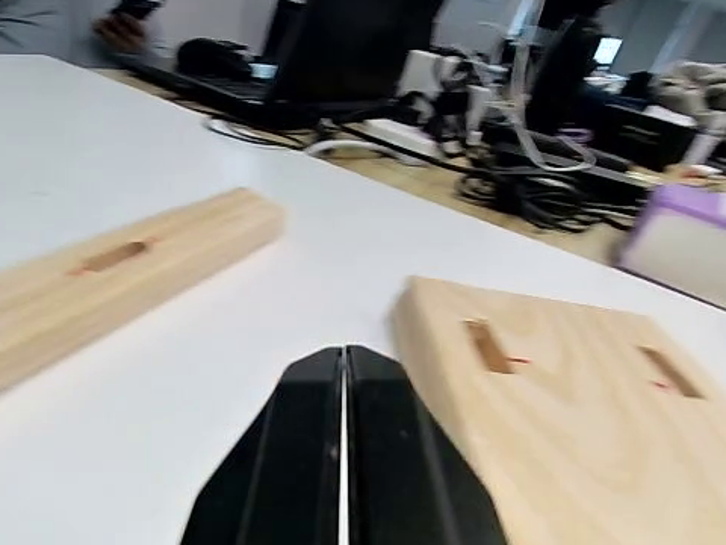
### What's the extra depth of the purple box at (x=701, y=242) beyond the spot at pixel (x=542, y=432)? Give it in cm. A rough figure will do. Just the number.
24

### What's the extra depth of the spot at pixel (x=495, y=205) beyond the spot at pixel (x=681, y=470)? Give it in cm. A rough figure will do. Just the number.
35

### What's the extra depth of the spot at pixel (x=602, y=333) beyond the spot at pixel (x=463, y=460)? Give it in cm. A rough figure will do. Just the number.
16

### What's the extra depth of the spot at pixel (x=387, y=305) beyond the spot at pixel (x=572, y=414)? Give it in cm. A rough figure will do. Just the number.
8

